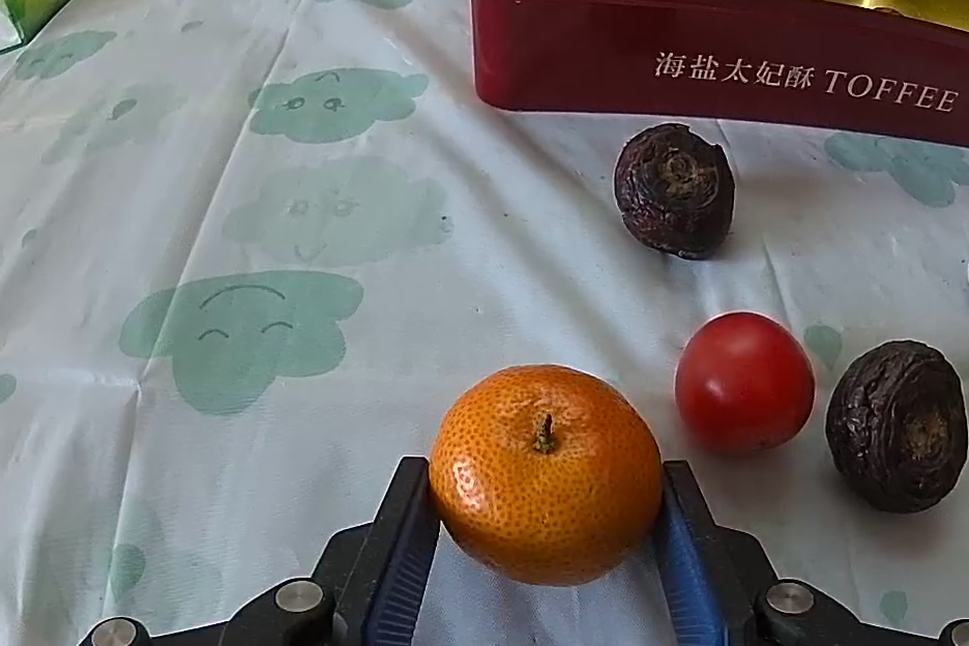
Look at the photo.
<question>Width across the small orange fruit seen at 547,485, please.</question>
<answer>about 4.0 cm</answer>
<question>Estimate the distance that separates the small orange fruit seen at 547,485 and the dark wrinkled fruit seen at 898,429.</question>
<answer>about 7.7 cm</answer>
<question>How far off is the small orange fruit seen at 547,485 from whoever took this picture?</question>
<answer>about 9.9 cm</answer>
